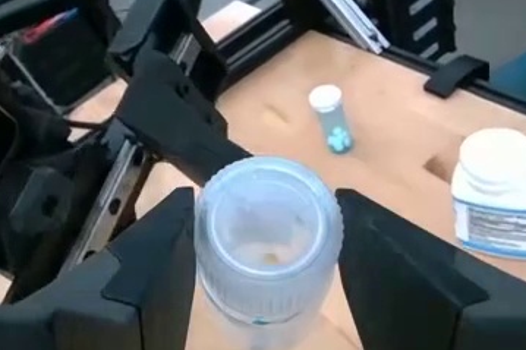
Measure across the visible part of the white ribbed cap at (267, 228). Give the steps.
Actual span ≈ 3.5 cm
Edges: (267, 157), (267, 328)
Apparent span = 328 - 157 = 171 px
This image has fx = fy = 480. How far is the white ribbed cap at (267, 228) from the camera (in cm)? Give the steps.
Depth = focal length * actual span / apparent span = 480 * 3.5 / 171 = 9.8 cm
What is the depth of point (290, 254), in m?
0.092
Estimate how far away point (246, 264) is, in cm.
9.1
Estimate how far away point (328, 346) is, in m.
0.310
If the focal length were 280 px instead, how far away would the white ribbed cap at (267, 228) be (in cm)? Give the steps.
Depth = focal length * actual span / apparent span = 280 * 3.5 / 171 = 5.7 cm
